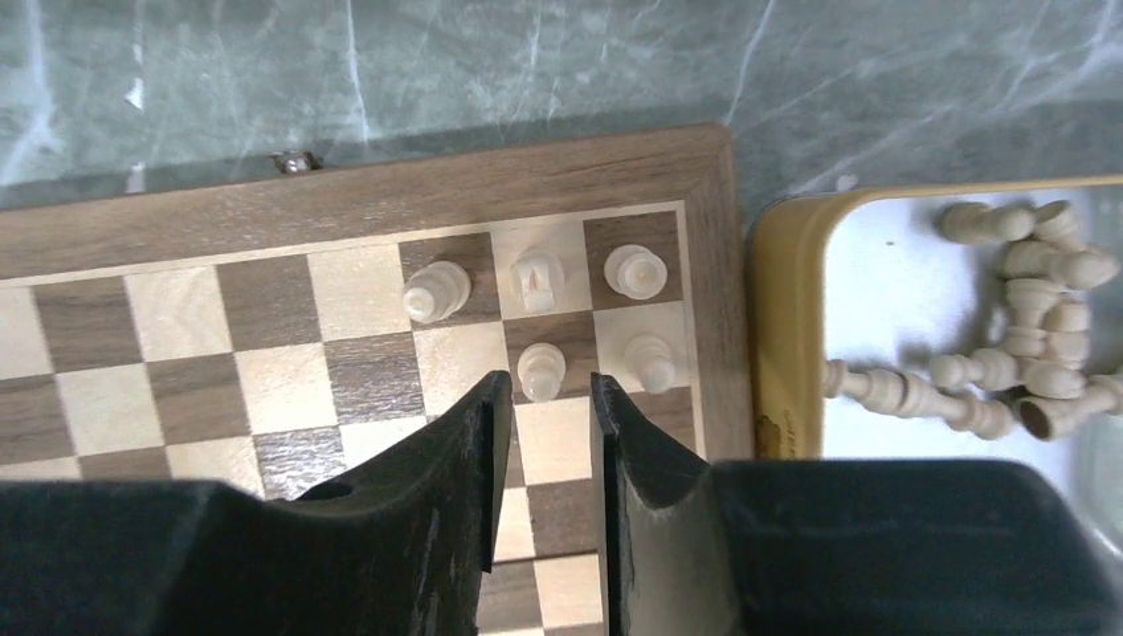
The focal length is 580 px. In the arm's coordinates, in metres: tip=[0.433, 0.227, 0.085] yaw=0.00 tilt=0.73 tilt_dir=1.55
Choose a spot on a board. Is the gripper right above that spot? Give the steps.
Board: at (232, 363)
Where the gripper would land: (552, 354)
Error right in the image ≈ -0.109 m
Error up in the image ≈ -0.004 m
Image right, in the arm's axes = (cos(yaw), sin(yaw)) = (cos(0.00), sin(0.00)) = (1.000, 0.000)
Image up, in the arm's axes = (-sin(yaw), cos(yaw)) = (0.000, 1.000)
Move = error right × image right + error up × image up = -0.109 × (1.000, 0.000) + (-0.004) × (0.000, 1.000) = (-0.109, -0.004) m
New position = tip + move = (0.433, 0.227) + (-0.109, -0.004) = (0.324, 0.223) m
Length of the move = √((-0.109)² + (-0.004)²) = 0.109 m
Lined up (within 0.02 m)? 0.109 ≥ 0.02, so no
